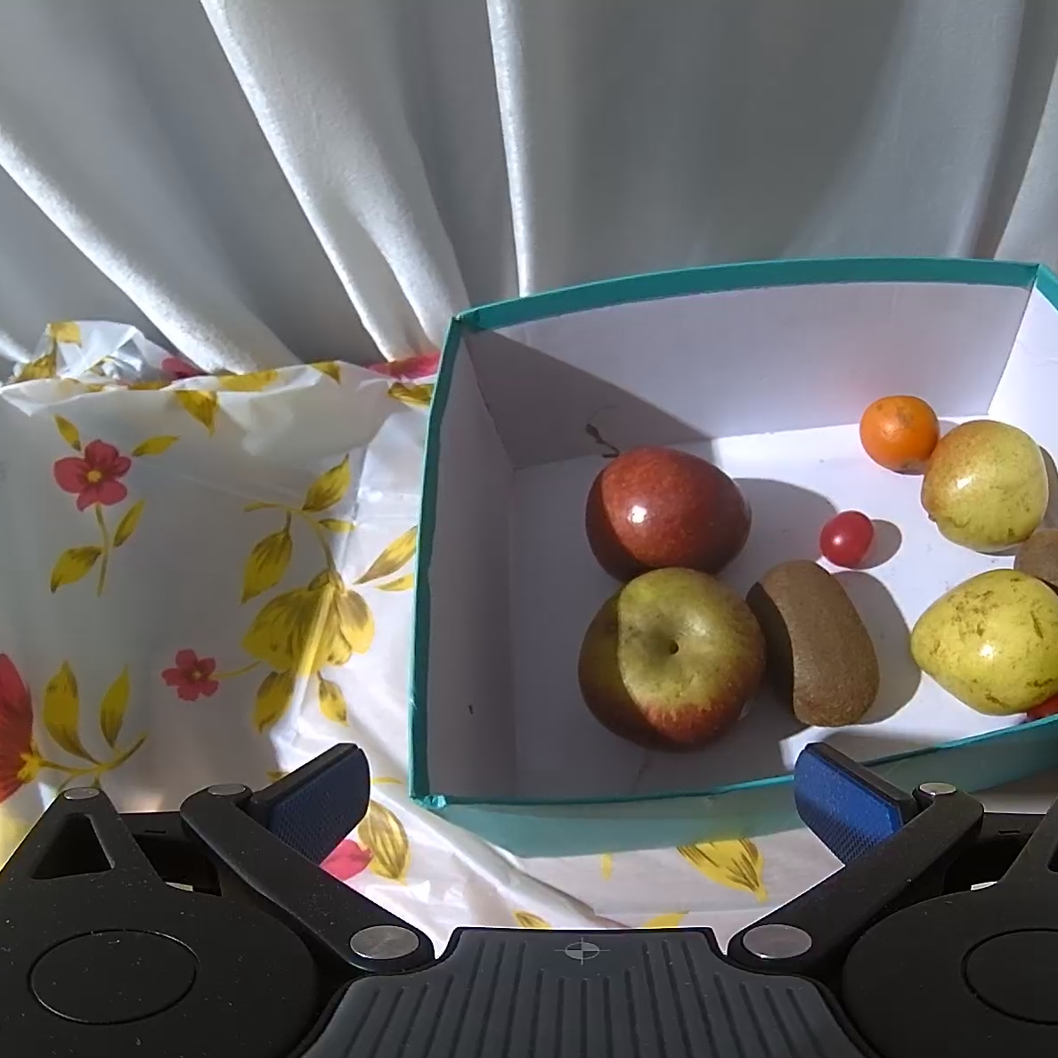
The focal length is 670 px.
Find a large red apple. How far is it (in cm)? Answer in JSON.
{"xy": [659, 508], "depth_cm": 25.3}
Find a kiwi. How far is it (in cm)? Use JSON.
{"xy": [823, 669], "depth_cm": 23.8}
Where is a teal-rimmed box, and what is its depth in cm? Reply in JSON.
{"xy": [744, 363], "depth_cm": 29.8}
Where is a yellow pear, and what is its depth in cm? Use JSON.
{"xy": [1001, 640], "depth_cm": 21.0}
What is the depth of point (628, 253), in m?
0.362
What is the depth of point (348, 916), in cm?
6.4
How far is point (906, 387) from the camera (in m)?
0.308
